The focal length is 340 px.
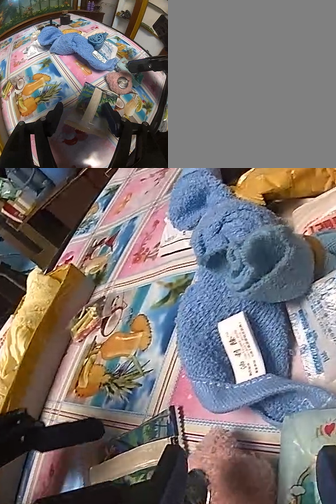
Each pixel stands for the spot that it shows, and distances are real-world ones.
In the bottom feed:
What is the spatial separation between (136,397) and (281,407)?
5.04 inches

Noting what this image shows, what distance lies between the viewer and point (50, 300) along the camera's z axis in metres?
0.409

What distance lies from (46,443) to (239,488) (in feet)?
0.511

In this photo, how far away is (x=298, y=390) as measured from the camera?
5.43 inches

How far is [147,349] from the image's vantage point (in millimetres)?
271

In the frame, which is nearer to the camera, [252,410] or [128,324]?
[252,410]

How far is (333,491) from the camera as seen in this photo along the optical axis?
8.1cm

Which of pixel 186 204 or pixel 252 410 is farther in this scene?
pixel 186 204

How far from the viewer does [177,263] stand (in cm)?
31.0

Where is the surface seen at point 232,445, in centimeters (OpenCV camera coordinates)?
(2.9, 5.1, 15.1)

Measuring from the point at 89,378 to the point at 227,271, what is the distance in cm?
19.1

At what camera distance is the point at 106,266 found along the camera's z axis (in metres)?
0.434

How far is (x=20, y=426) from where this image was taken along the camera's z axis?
23.0 cm

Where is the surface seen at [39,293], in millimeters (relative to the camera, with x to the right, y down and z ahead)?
(-165, -54, 412)

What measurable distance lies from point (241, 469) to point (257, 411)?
0.038 meters

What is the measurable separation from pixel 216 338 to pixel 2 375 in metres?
0.322

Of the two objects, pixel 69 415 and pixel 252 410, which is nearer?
pixel 252 410

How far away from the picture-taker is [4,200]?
1.967 m

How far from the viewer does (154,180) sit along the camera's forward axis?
0.515 meters

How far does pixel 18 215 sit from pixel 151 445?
224.6 centimetres

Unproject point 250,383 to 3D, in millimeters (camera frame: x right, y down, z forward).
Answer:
(39, 22, 158)

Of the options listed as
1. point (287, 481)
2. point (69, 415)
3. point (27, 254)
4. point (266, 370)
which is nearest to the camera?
point (287, 481)

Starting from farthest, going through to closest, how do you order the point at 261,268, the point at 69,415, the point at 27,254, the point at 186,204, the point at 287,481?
the point at 27,254
the point at 69,415
the point at 186,204
the point at 261,268
the point at 287,481
